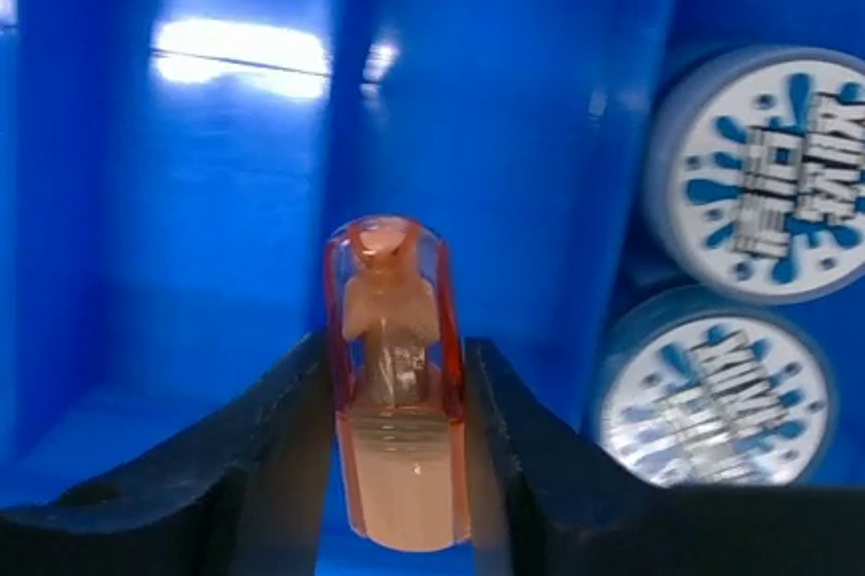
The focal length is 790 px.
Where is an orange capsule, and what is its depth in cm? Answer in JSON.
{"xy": [395, 379], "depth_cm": 13.7}
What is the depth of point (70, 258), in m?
0.252
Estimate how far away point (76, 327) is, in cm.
26.1
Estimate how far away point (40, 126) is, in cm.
22.3
